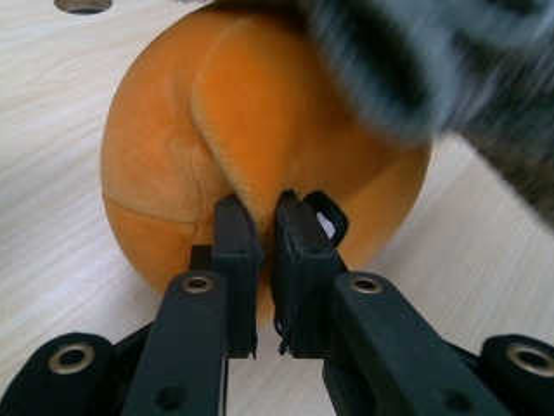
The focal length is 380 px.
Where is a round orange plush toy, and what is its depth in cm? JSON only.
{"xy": [232, 122], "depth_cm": 8.9}
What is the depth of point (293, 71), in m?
0.097
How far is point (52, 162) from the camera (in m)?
0.214
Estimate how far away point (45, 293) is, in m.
0.167
